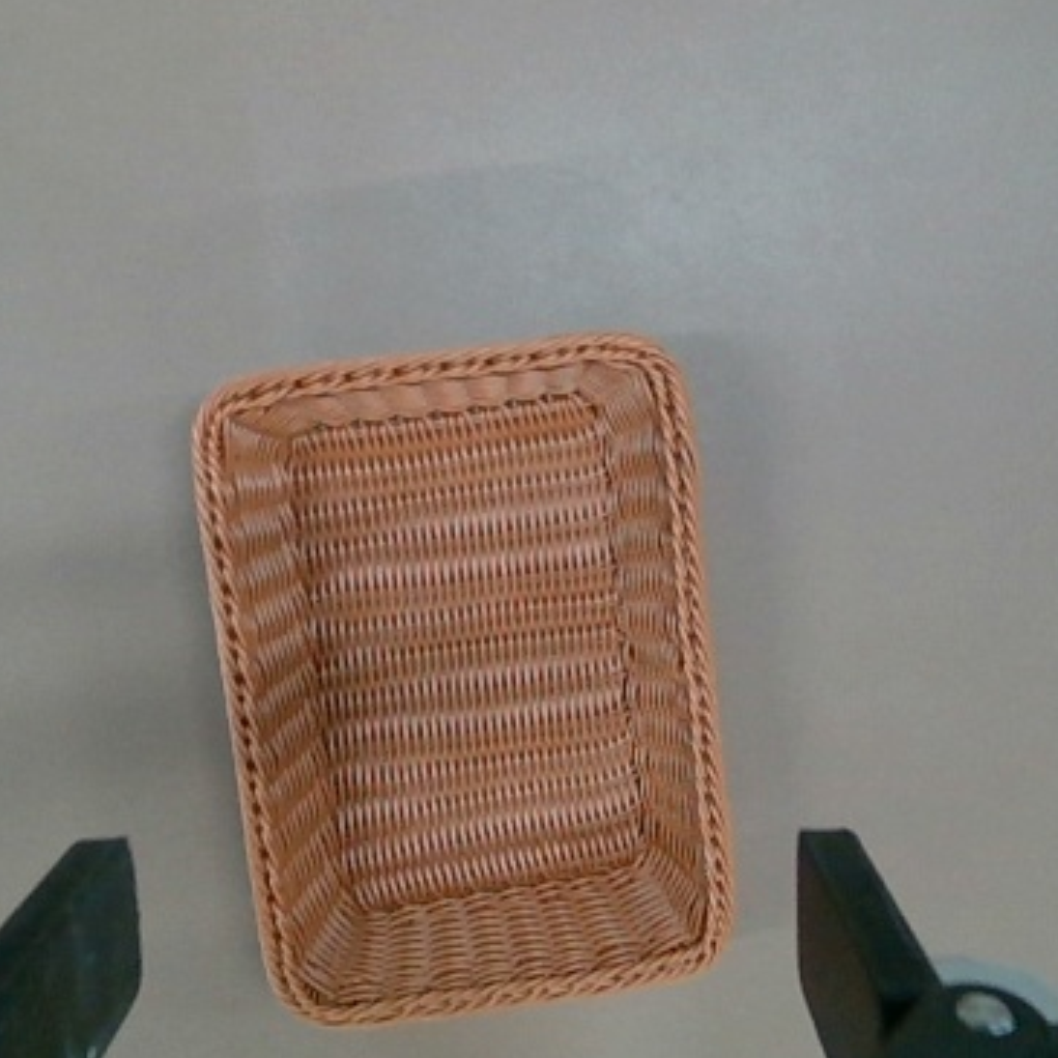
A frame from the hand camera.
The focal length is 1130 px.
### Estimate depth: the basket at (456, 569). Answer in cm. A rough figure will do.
61 centimeters

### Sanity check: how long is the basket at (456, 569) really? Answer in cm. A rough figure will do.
34 centimeters

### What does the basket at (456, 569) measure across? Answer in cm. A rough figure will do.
24 centimeters

